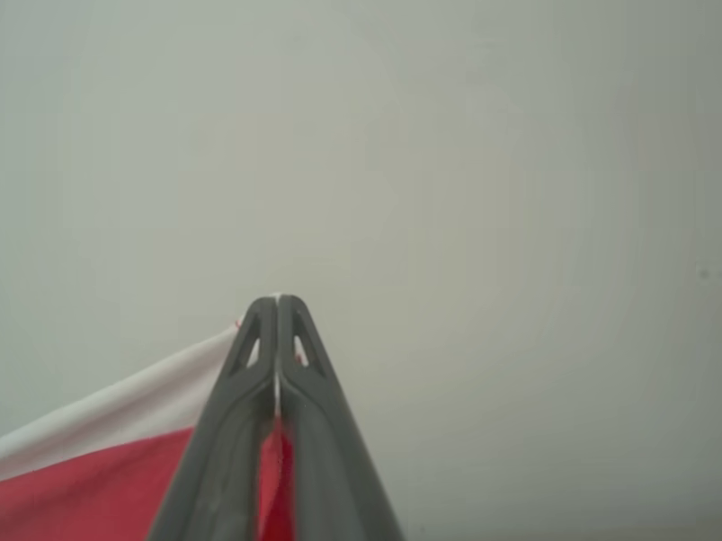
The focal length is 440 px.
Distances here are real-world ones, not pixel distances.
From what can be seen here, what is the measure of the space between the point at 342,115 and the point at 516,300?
0.272m

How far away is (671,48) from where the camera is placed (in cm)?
44.4

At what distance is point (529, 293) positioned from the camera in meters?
0.494

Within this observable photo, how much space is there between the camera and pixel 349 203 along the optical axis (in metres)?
0.499

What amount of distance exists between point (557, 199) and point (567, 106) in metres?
0.088

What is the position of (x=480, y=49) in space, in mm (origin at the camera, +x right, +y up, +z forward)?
(114, 214, 459)

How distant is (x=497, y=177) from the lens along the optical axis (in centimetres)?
47.8

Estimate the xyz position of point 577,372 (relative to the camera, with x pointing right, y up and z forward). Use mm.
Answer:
(231, -111, 504)

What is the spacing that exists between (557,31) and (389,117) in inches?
6.63

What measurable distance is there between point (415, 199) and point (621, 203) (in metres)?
0.196

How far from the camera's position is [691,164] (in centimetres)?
46.0

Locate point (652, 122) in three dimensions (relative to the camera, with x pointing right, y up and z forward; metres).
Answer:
(0.270, 0.138, 0.456)

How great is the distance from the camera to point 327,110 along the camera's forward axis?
19.06 inches

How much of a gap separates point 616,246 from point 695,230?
0.234 feet

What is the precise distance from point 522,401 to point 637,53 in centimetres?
36.0

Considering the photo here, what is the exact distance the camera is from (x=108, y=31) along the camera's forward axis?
489mm

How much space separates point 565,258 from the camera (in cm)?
48.5

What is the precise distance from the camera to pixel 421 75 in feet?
1.537
